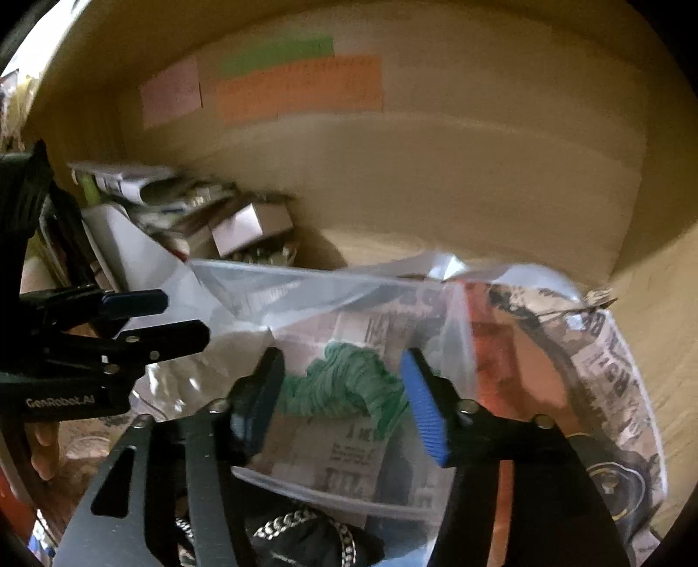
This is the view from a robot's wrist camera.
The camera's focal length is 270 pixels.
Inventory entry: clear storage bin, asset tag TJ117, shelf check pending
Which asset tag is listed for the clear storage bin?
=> The clear storage bin's asset tag is TJ117.
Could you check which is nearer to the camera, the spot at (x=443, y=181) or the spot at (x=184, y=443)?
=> The spot at (x=184, y=443).
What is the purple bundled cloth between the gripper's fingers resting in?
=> The cloth is green; it's in a clear plastic bin.
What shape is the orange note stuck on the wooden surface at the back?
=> A long rectangle
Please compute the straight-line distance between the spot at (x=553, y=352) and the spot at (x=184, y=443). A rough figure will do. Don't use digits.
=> Two hundred ninety millimetres.
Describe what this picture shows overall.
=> Black gripper fingers with blue pads reach toward a clear bin lined with printed paper, where a bunched-up piece of fabric lies. Papers and other clutter are piled to the left, and a plain wooden surface with a few coloured paper notes rises behind. A patterned sheet with a reddish-orange area spreads out on the right.
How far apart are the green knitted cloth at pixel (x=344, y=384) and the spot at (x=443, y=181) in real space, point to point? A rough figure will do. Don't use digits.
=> One hundred ninety-seven millimetres.
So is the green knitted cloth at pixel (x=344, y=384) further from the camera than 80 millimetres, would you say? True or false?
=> True.
